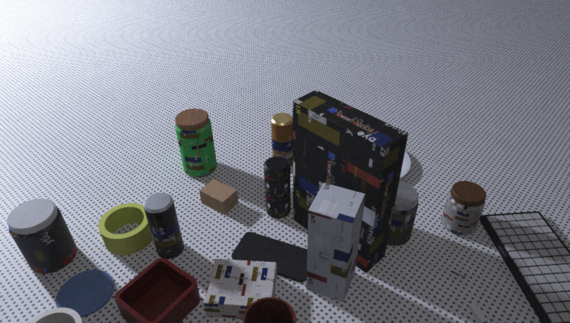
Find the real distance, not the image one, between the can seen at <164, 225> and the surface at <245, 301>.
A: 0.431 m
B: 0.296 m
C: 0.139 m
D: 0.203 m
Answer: D
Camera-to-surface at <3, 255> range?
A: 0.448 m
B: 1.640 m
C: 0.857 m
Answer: C
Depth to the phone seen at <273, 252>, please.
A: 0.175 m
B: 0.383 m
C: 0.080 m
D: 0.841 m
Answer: D
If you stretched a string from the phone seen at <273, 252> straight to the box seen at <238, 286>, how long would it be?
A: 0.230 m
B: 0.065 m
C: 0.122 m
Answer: C
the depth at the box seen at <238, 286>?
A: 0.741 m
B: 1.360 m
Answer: A
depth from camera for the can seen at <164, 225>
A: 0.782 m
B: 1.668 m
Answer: A
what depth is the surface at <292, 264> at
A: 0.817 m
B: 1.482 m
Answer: A
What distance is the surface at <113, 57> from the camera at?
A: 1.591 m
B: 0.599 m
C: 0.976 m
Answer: A
